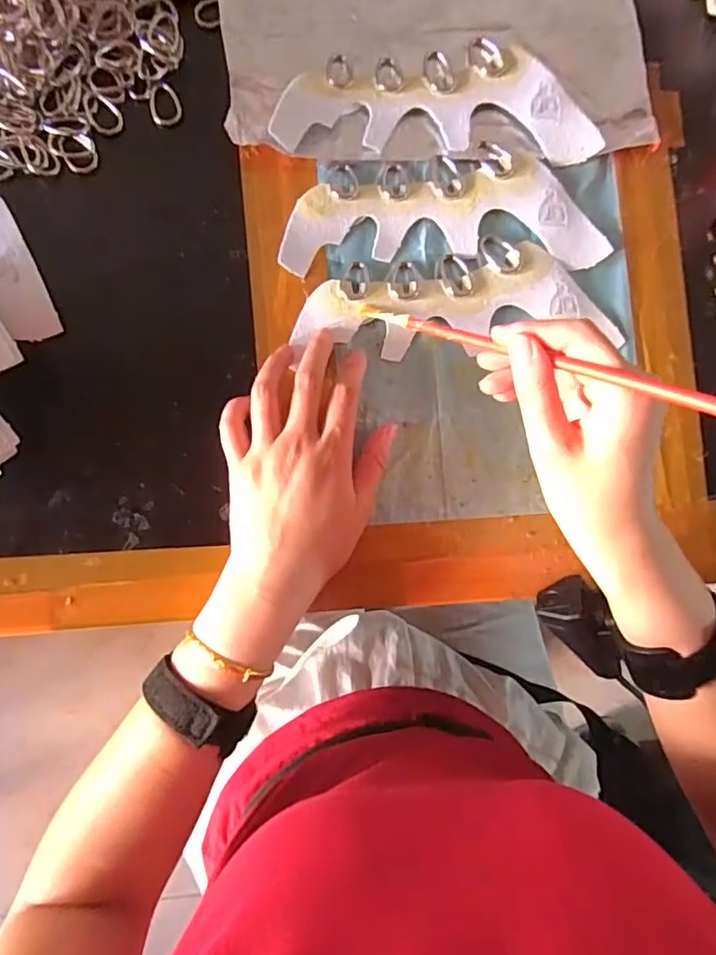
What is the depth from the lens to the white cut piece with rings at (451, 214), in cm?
37.6
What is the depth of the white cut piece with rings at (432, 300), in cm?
37.3
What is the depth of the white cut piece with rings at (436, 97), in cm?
37.9
